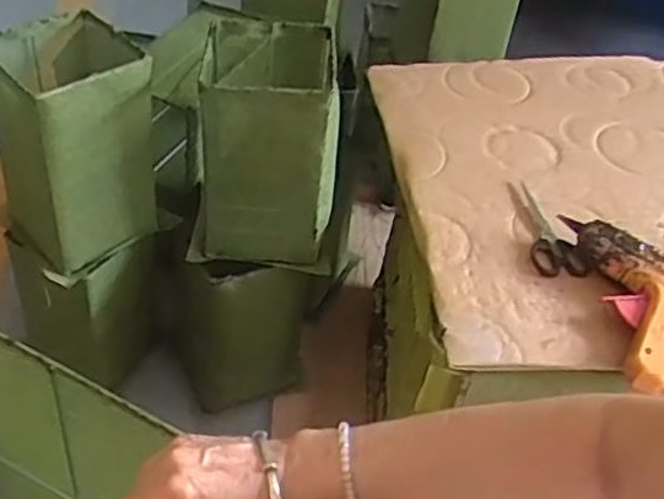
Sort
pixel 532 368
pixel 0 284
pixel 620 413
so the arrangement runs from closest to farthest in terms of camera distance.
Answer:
1. pixel 620 413
2. pixel 532 368
3. pixel 0 284

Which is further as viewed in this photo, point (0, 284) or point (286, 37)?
point (0, 284)

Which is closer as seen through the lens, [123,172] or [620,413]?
[620,413]

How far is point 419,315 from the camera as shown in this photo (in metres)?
0.857

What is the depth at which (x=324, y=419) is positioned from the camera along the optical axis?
1.148 meters

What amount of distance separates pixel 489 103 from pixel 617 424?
692 mm

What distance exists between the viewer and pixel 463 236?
901mm

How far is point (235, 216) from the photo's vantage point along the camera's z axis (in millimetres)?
977

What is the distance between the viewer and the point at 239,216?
0.976 meters

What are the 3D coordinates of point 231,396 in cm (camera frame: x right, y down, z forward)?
(-14.3, 20.8, 111.1)

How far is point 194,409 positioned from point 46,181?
412 mm

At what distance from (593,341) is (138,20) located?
171.6 cm

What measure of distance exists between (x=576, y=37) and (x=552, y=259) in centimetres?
107.2

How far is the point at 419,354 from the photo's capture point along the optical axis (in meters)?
0.852

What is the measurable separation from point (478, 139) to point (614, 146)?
173 millimetres

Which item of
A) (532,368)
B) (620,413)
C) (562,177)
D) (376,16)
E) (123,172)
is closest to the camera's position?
(620,413)

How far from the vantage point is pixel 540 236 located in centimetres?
91.2

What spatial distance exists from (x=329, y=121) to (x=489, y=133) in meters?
0.309

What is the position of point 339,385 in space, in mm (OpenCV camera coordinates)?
(10, 201, 1182)

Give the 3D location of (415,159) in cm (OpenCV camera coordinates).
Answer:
(10.2, -11.2, 99.1)

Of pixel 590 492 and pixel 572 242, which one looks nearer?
pixel 590 492

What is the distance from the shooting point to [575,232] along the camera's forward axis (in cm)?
90.1

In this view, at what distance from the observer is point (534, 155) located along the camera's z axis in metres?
1.026
